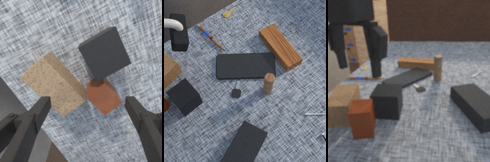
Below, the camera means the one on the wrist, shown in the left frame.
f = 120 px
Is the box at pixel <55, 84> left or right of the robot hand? The answer is left.
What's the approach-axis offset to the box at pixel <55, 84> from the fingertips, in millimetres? 55 millimetres.
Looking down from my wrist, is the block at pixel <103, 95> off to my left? No
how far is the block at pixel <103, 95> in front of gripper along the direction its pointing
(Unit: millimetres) 49 millimetres ahead.
